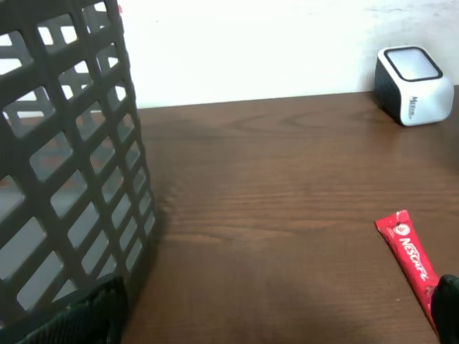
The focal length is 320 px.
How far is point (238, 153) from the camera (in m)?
0.451
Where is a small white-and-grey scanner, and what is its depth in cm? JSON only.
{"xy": [414, 90], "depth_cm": 45.4}
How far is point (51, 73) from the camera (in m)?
0.146
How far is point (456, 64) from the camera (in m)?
0.588
